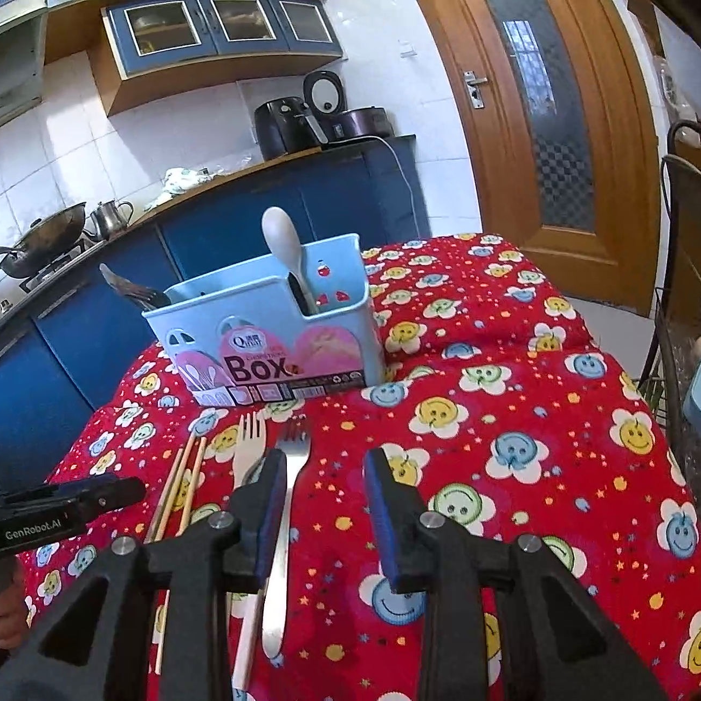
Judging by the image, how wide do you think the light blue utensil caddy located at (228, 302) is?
around 12.4 centimeters
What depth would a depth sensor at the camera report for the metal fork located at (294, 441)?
around 22.5 centimeters
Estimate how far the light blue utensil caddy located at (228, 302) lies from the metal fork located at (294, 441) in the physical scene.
around 10.9 centimeters
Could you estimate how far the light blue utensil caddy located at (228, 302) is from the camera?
around 22.7 centimeters
